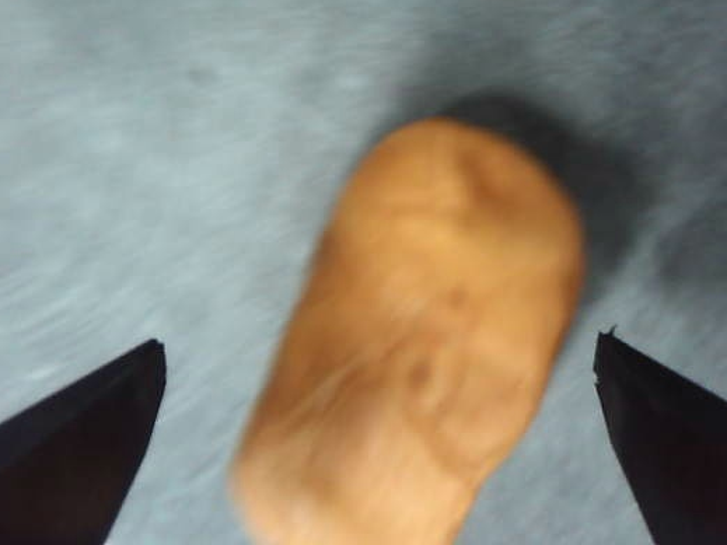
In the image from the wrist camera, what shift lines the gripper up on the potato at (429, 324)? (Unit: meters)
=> The offset is 0.008 m right and 0.014 m up.
